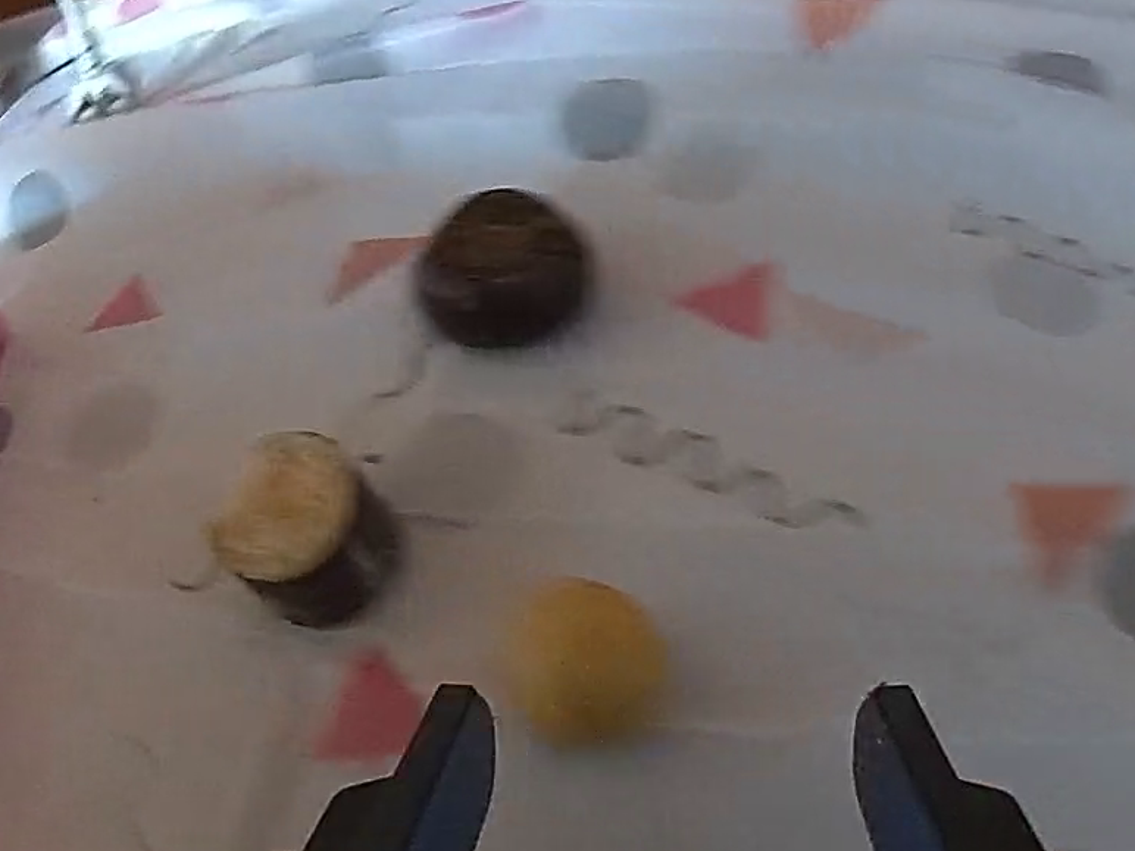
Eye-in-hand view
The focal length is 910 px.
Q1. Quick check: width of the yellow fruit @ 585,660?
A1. Around 1.1 in, I'd say.

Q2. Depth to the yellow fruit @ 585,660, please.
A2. Around 5.6 in.

